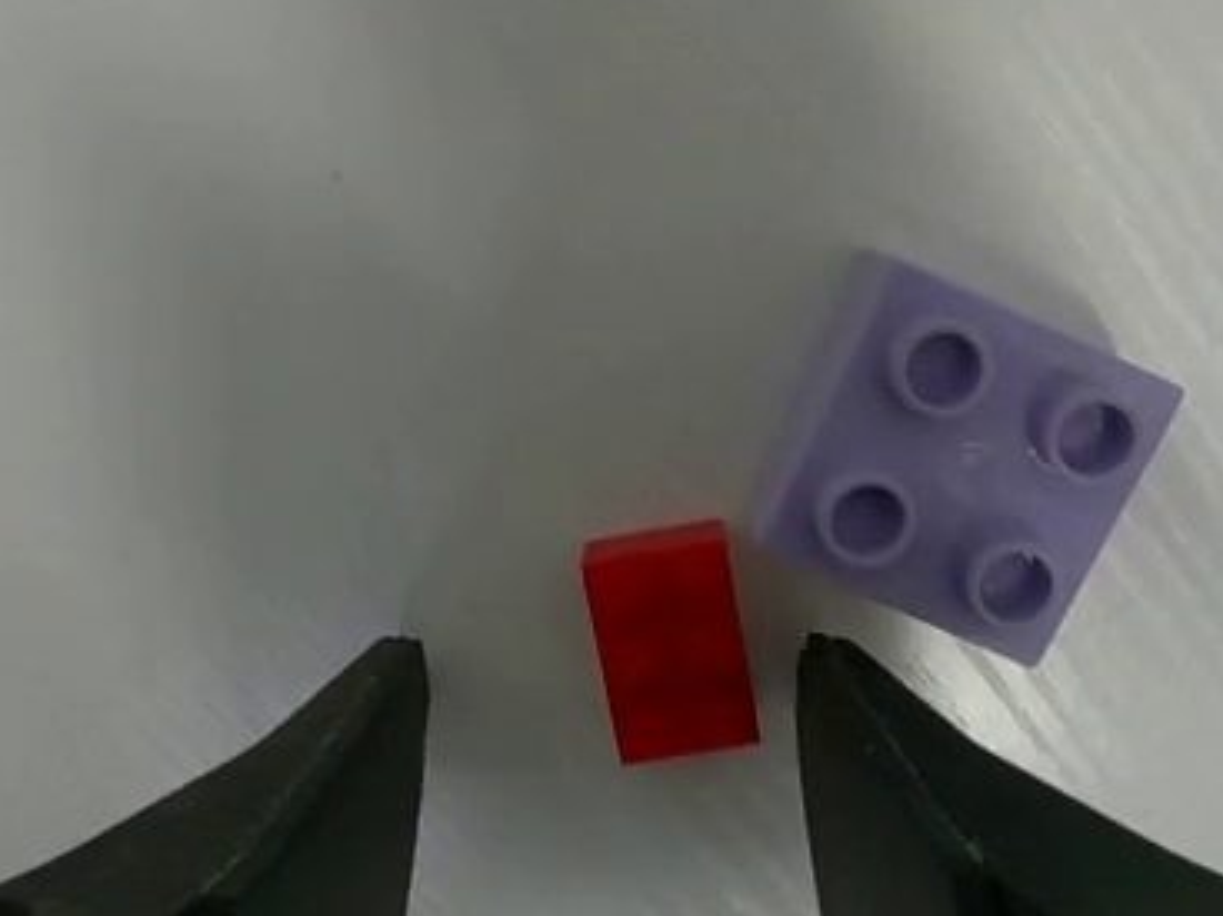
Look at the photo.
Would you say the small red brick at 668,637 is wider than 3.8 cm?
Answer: no
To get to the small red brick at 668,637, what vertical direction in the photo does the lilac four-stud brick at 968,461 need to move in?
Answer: down
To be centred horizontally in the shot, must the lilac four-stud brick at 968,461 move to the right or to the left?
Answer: left
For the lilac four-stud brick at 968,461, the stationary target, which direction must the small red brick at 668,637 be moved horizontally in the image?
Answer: right
